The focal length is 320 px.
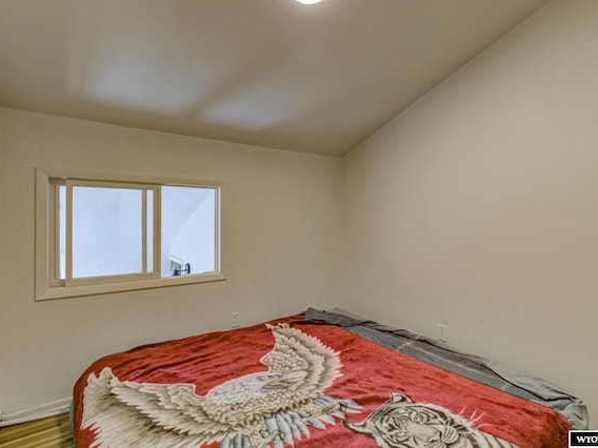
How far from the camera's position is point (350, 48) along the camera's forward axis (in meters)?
2.04

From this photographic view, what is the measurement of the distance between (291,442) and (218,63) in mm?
2090

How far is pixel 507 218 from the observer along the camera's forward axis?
215 centimetres

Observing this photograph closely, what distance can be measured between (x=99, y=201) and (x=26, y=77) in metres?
0.91

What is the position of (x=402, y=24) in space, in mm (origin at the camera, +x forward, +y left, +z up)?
(1915, -636, 1220)

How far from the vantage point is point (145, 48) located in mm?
1785

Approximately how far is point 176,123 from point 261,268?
1517 millimetres

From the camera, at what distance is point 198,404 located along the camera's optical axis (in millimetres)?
1642

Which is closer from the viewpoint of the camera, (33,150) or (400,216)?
(33,150)

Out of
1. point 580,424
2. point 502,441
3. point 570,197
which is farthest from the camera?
point 570,197

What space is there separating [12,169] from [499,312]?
11.3ft

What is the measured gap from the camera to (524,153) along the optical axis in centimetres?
207

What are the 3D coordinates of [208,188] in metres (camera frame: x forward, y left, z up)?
(2.97, 0.84, 0.33)

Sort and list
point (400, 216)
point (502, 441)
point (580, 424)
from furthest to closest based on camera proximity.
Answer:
1. point (400, 216)
2. point (580, 424)
3. point (502, 441)

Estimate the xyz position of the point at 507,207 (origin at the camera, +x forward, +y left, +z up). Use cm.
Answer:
(215, -145, 11)

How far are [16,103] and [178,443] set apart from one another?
7.44 feet

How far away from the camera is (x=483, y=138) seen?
2.29m

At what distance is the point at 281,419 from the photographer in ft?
4.92

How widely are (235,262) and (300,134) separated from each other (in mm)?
1375

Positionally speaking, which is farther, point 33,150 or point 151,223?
point 151,223

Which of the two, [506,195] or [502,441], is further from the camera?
[506,195]

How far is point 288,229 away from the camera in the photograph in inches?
132

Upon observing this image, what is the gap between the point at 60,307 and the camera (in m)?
2.26
